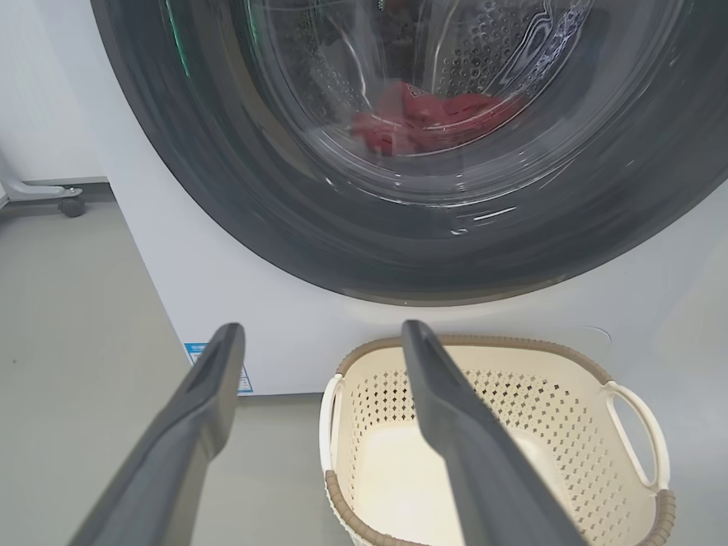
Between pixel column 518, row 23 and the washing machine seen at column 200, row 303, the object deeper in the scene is the washing machine seen at column 200, row 303.
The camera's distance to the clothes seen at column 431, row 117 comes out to 38.3 centimetres.
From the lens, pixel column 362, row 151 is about 36.4 centimetres away.
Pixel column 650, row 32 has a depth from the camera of 29.0 centimetres.
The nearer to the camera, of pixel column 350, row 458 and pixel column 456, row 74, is pixel column 456, row 74.
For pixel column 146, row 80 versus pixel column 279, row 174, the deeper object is pixel column 279, row 174.
